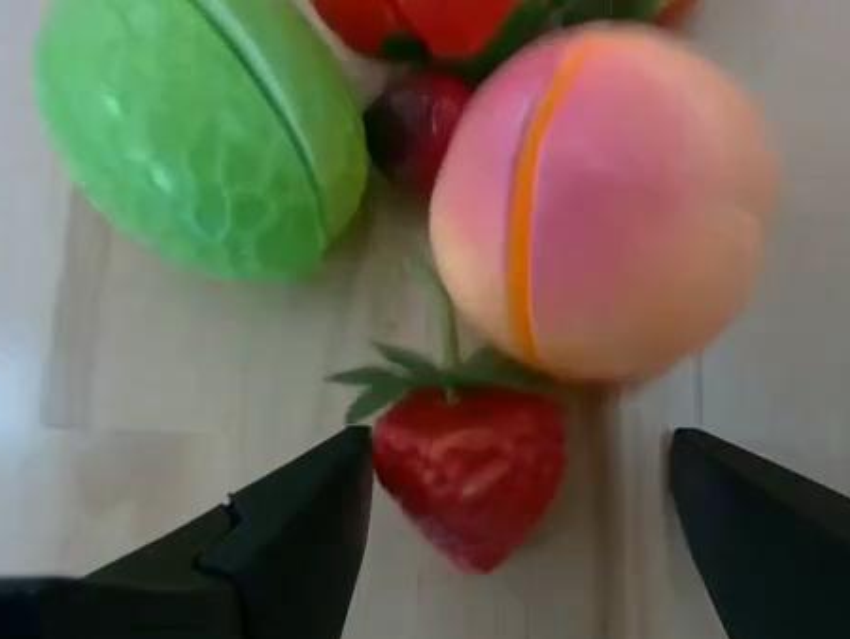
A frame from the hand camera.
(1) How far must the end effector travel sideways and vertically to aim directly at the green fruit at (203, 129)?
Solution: Needs 0.050 m left and 0.055 m up to point at the green fruit at (203, 129).
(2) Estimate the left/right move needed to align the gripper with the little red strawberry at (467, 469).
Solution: Around 0.010 m left.
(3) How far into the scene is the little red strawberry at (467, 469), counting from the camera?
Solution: That's 0.098 m.
